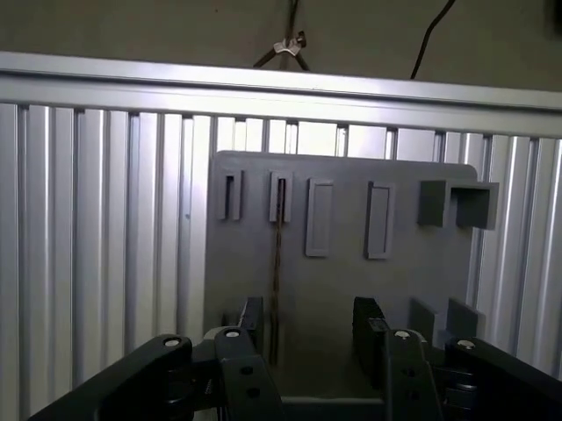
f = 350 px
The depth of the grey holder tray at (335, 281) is 26.8 cm.
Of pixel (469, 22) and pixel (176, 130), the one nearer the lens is pixel (176, 130).
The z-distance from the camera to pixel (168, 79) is 25.7 cm.
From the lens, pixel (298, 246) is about 26.4 cm away.
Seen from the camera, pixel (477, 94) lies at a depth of 27.3 cm.
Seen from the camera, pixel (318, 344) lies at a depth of 27.2 cm.
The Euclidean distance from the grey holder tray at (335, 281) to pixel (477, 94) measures 18.6 cm.
